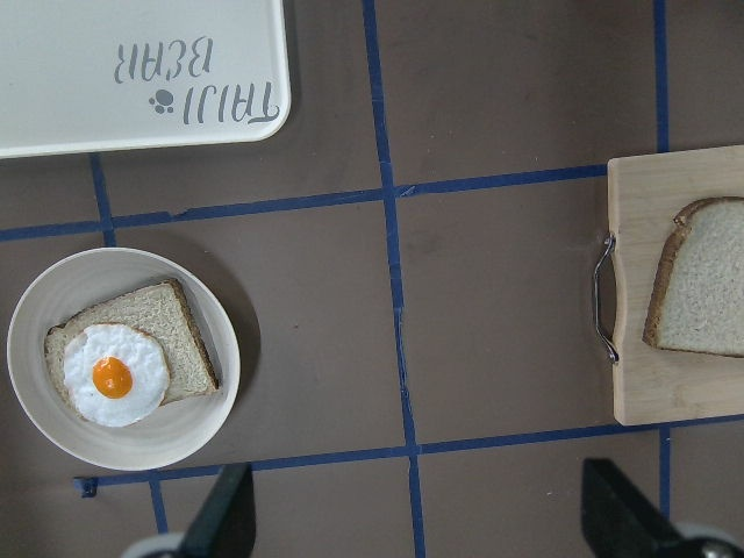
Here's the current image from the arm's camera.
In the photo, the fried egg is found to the left of the gripper.
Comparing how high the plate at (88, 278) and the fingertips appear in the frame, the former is higher.
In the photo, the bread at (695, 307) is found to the right of the gripper.
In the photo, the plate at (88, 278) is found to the left of the gripper.
